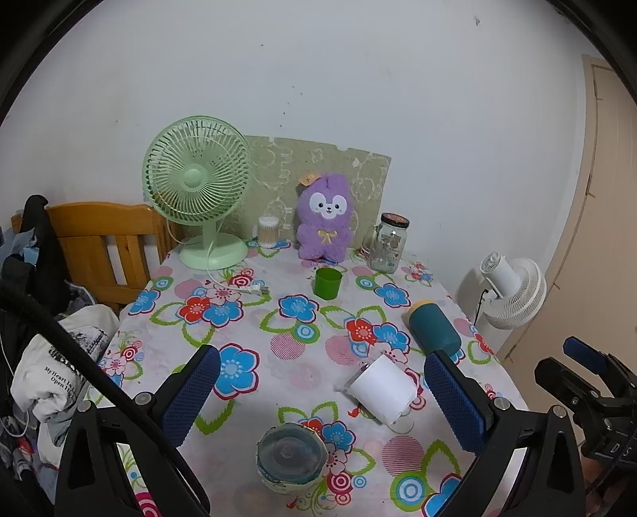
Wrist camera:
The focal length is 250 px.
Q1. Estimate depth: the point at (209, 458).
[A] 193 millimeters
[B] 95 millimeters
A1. A

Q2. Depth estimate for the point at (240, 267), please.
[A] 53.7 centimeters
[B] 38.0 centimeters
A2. A

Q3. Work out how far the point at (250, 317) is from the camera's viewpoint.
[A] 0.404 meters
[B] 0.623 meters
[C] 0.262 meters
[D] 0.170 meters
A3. A

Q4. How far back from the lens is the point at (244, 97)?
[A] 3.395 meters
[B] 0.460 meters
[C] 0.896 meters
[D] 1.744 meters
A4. B

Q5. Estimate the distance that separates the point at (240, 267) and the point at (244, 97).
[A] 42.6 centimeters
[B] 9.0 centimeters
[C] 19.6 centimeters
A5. A

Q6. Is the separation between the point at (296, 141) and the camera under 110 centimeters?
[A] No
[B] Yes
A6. B

